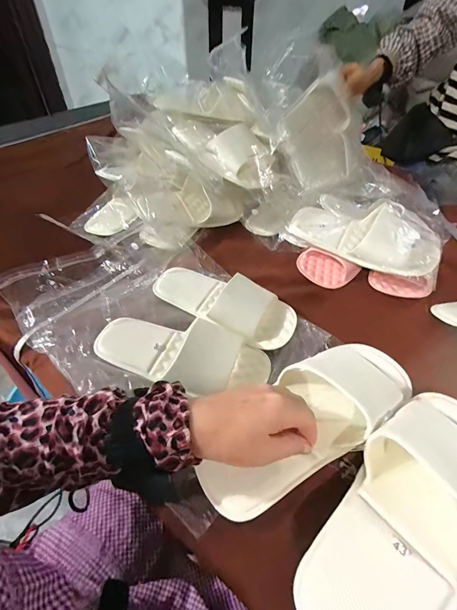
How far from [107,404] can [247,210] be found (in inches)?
19.05

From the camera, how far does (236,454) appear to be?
0.252 m

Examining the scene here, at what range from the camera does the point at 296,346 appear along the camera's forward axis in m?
0.416

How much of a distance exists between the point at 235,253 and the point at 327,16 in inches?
86.06

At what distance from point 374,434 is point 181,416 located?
18.6cm

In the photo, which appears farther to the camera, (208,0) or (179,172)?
(208,0)

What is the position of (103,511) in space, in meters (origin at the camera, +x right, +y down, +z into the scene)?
(-0.203, 0.334, 0.506)

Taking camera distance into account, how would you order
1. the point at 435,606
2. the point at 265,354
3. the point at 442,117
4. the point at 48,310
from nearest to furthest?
1. the point at 435,606
2. the point at 265,354
3. the point at 48,310
4. the point at 442,117

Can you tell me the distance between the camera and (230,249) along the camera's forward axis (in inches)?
23.01

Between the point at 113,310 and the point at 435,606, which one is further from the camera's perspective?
the point at 113,310

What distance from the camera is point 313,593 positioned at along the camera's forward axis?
0.746 feet

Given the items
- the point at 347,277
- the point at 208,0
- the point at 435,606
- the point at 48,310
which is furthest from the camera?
the point at 208,0

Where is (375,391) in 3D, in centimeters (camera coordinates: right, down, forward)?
(16.8, 9.9, 35.7)

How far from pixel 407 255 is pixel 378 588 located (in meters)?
0.408

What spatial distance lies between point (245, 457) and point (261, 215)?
47.6 centimetres

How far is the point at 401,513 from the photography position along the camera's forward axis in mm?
276

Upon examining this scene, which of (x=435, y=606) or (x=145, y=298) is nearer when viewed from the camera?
(x=435, y=606)

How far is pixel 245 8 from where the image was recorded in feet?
4.927

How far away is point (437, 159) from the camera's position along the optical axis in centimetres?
79.8

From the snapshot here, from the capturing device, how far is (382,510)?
0.908 feet

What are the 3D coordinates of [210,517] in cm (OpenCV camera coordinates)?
(-1.7, 19.8, 29.2)

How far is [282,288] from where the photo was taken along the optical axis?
0.523 metres

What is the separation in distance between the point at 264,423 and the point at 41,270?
369 mm
